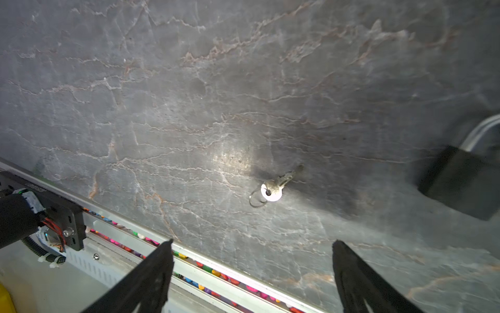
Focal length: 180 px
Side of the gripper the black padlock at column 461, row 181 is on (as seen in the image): right
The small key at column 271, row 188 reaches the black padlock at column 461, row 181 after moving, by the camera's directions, 9.3 cm to the right, 1.3 cm up and 4.9 cm back.
